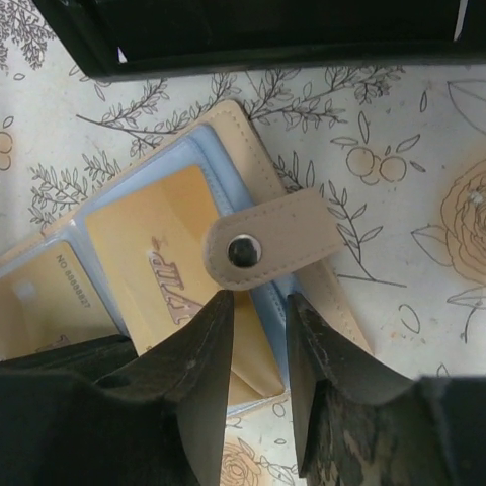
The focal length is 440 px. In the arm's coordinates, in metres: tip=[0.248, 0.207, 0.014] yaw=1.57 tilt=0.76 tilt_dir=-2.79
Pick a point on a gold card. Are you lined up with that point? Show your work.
Gold card: pixel (37, 308)
Spot straight below the gripper: (263, 297)
Gap right in the image ~ -0.101 m
Gap up in the image ~ -0.012 m
Image right, in the arm's axes = (cos(yaw), sin(yaw)) = (cos(1.57), sin(1.57)) = (0.001, 1.000)
Image up, in the arm's axes = (-sin(yaw), cos(yaw)) = (-1.000, 0.001)
Move = gap right * image right + gap up * image up = -0.101 * (0.001, 1.000) + (-0.012) * (-1.000, 0.001) = (0.012, -0.101) m
New position = tip + move = (0.248, 0.207) + (0.012, -0.101) = (0.260, 0.106) m
Length of the move = sqrt(0.012**2 + (-0.101)**2) = 0.102 m
Lined up (within 0.02 m)? 0.102 >= 0.02, so no
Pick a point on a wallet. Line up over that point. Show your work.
Wallet: pixel (192, 228)
Spot straight below the gripper: (263, 297)
Gap right in the image ~ -0.025 m
Gap up in the image ~ 0.024 m
Image right, in the arm's axes = (cos(yaw), sin(yaw)) = (cos(1.57), sin(1.57)) = (0.001, 1.000)
Image up, in the arm's axes = (-sin(yaw), cos(yaw)) = (-1.000, 0.001)
Move = gap right * image right + gap up * image up = -0.025 * (0.001, 1.000) + 0.024 * (-1.000, 0.001) = (-0.024, -0.025) m
New position = tip + move = (0.248, 0.207) + (-0.024, -0.025) = (0.224, 0.182) m
Length of the move = sqrt((-0.024)**2 + (-0.025)**2) = 0.035 m
Lined up to begin with (within 0.02 m)? 0.035 >= 0.02, so no
